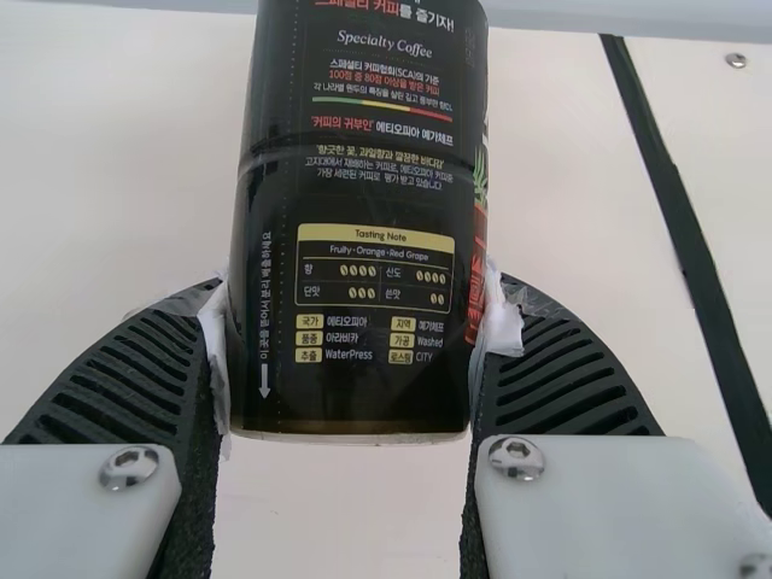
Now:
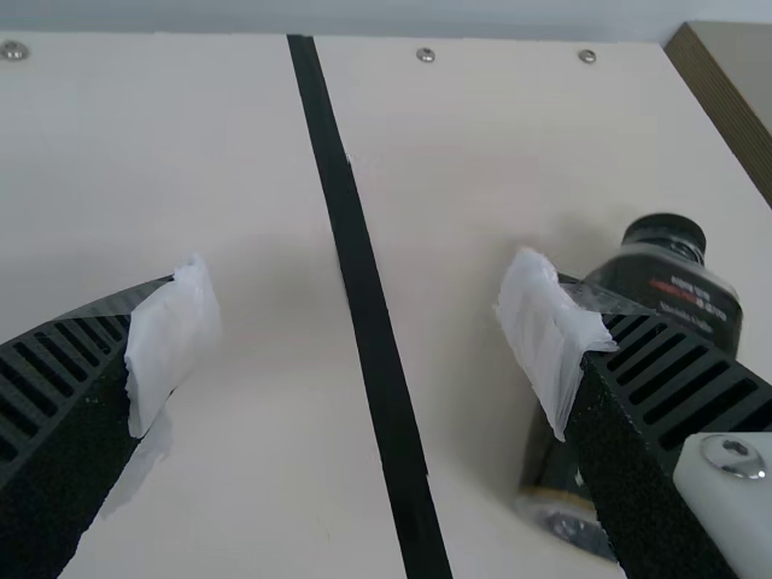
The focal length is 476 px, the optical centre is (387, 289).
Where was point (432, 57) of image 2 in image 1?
[744, 63]
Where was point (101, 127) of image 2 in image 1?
hidden
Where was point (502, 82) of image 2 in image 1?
out of view
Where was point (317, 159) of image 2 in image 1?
[646, 162]
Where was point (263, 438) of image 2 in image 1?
hidden
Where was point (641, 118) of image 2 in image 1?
out of view
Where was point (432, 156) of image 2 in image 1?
[755, 167]
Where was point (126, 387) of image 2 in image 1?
on the gripper
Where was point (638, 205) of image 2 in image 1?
out of view
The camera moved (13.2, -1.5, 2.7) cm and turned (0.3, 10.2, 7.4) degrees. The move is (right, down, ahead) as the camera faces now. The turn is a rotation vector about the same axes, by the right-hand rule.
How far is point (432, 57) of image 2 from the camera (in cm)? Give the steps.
In image 1: (744, 63)
Lens distortion: small
Corrected for the turn = (744, 63) rotated by (-0.3, -10.2, -7.4) degrees = (598, 54)
Parallax in x = 598 - 432 = 166 px
Pixels from centre = 598 - 387 = 211 px
Depth = (focal length · move right - pixels from centre · move ahead) / parallax = (476 · 13.2 - 211 · 2.7) / 166 = (6283.2 - 569.7) / 166 = 5713.5 / 166 = 34.4 cm
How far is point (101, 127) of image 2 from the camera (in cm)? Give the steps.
In image 1: hidden, so can't triangulate
Depth ≈ 25.7 cm
